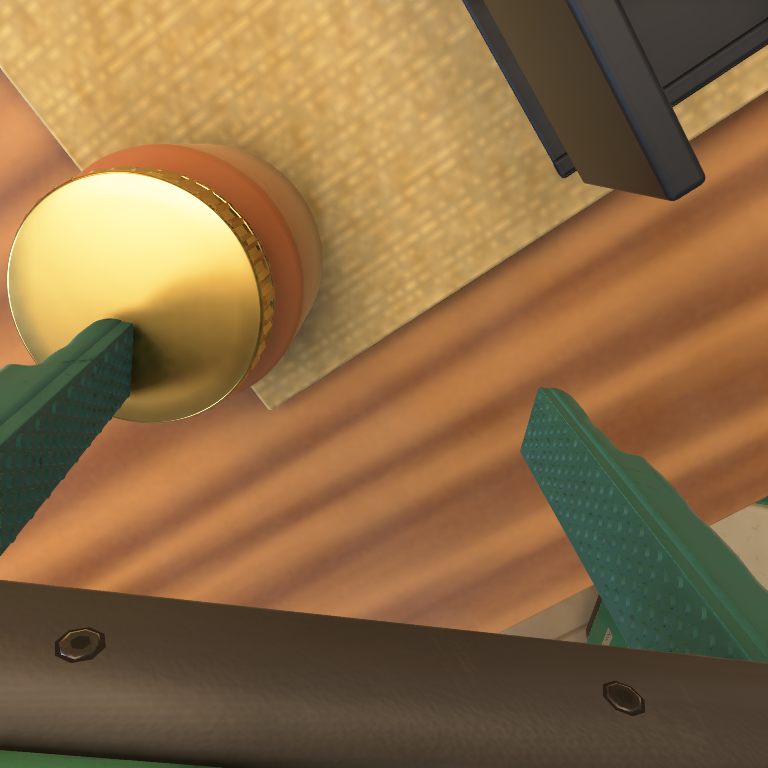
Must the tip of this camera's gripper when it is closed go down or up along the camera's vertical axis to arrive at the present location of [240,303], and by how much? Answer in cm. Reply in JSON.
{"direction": "up", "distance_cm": 2.6}

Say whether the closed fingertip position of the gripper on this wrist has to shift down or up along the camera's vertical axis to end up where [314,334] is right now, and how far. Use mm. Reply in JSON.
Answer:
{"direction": "up", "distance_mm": 24}

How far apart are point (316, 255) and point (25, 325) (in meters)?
0.107

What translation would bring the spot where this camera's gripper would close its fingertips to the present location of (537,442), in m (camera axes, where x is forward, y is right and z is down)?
(-0.004, 0.062, 0.016)

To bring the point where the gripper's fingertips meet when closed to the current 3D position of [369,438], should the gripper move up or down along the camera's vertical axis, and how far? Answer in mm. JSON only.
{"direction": "down", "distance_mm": 24}

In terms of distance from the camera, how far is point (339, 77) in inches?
9.96

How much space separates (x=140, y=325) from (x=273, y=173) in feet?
0.292

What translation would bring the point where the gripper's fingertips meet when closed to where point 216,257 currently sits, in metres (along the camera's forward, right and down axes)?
(-0.020, -0.033, -0.038)

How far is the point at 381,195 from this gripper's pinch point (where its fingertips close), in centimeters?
10.0

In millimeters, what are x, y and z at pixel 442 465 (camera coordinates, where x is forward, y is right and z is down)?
(321, 29, 40)

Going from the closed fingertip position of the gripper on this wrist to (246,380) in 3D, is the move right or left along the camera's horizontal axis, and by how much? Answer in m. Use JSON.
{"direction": "left", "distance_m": 0.034}

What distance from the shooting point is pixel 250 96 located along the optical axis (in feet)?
0.840

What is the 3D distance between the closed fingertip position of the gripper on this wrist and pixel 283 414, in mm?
112

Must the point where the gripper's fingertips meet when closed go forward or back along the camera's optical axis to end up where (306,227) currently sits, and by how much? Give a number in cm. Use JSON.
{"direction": "forward", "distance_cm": 4.1}

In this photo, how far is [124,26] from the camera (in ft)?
0.815

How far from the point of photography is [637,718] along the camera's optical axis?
0.071 meters

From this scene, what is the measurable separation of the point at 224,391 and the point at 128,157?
8.0 cm

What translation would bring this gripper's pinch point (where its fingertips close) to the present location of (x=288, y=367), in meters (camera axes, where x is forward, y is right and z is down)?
(0.086, -0.028, -0.009)

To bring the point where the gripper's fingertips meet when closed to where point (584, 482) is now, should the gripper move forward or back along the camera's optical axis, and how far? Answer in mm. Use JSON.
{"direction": "back", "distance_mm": 40}

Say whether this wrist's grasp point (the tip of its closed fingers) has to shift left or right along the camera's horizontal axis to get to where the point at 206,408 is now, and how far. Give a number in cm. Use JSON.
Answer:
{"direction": "left", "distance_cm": 4.1}
